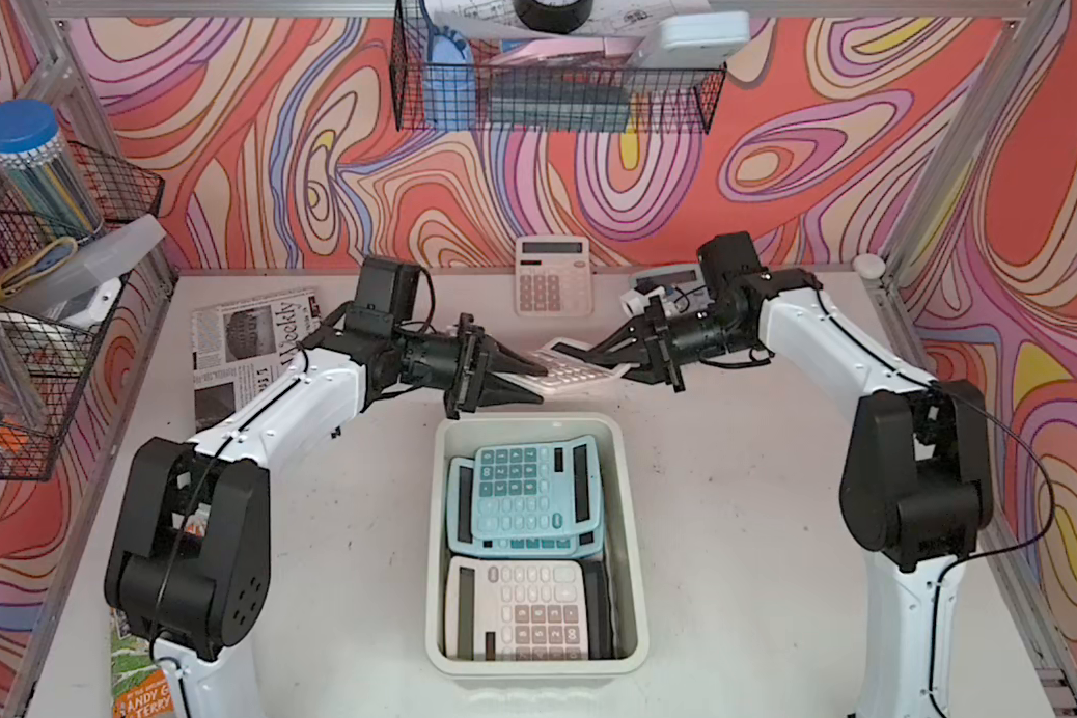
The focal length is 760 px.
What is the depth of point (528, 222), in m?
1.200
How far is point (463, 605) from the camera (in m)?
0.790
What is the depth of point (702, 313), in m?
0.843
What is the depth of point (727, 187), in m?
1.152
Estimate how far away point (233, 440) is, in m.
0.540
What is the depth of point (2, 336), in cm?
66.8
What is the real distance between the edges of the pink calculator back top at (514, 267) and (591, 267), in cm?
12.4
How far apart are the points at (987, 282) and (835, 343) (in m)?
0.532
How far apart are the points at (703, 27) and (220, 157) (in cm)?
70.5
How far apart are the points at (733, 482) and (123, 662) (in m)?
0.745
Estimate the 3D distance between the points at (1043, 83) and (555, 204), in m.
0.636
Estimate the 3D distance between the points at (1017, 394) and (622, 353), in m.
0.544
